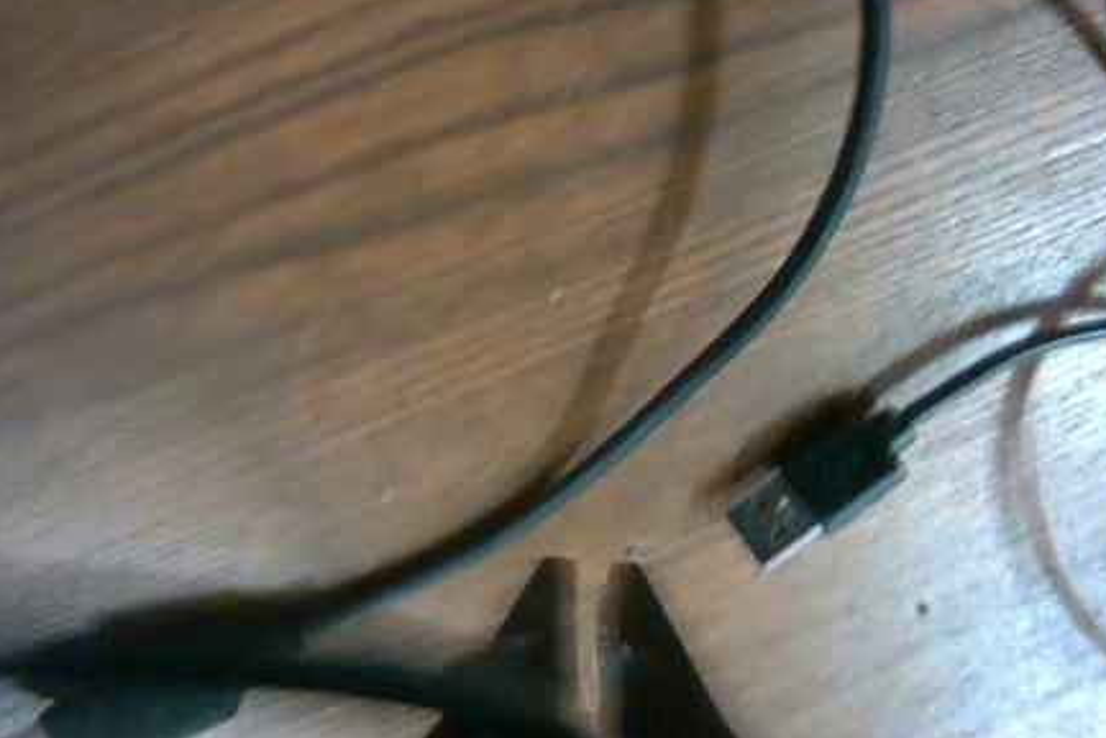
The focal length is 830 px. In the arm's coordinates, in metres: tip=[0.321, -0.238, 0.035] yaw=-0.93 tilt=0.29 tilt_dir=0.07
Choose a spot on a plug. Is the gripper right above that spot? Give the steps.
Plug: at (843, 472)
Spot straight below the gripper: (560, 456)
Gap right in the image ≈ 0.046 m
Gap up in the image ≈ -0.003 m
Image right, in the arm's axes = (cos(yaw), sin(yaw)) = (cos(-0.93), sin(-0.93)) = (0.598, -0.802)
Image up, in the arm's axes = (-sin(yaw), cos(yaw)) = (0.802, 0.598)
Move = gap right × image right + gap up × image up = 0.046 × (0.598, -0.802) + (-0.003) × (0.802, 0.598) = (0.025, -0.039) m
Goal = tip + move = (0.321, -0.238) + (0.025, -0.039) = (0.346, -0.277) m
Length of the move = √(0.025² + (-0.039)²) = 0.046 m
Lined up (within 0.02 m)? 0.046 ≥ 0.02, so no
